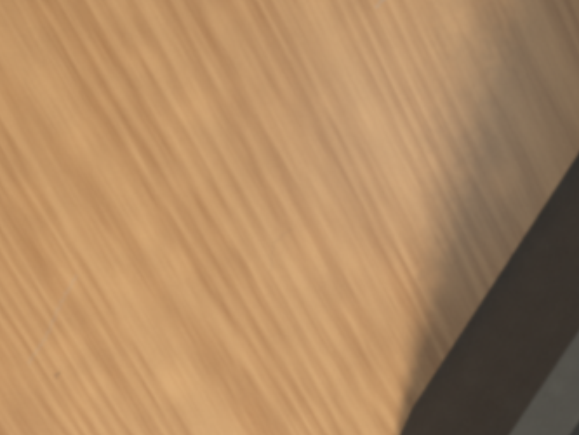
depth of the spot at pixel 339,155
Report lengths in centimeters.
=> 15.1 centimeters
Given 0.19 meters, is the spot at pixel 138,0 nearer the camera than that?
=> Yes
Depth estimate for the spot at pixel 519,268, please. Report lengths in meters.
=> 0.145 meters
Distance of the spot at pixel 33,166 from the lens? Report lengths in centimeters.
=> 15.3 centimeters
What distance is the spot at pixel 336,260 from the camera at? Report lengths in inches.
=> 6.1 inches
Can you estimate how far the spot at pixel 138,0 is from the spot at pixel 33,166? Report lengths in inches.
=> 1.3 inches
